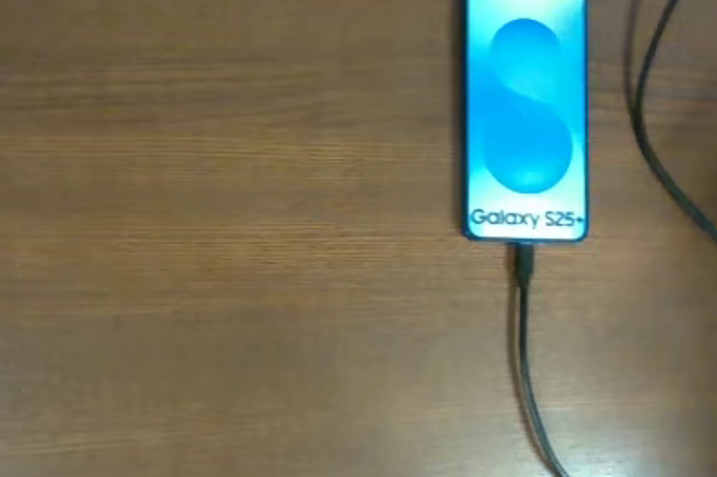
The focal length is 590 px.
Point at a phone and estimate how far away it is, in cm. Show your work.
Position in the image: (524, 53)
Endpoints: (466, 120), (586, 120)
Size in pixels = 586 − 466 = 120 px
Actual size ≈ 7.1 cm
Distance from the camera = focal length × actual size ÷ size in pixels = 590 × 7.1 ÷ 120 = 34.9 cm
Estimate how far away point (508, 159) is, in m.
0.33
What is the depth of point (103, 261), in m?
0.31
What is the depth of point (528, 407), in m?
0.34
